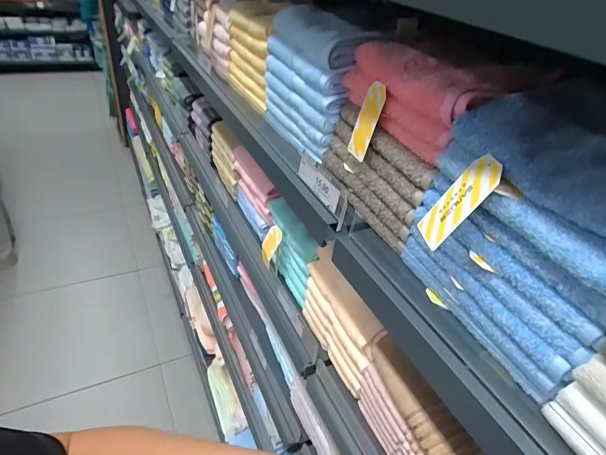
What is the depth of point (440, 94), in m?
0.403
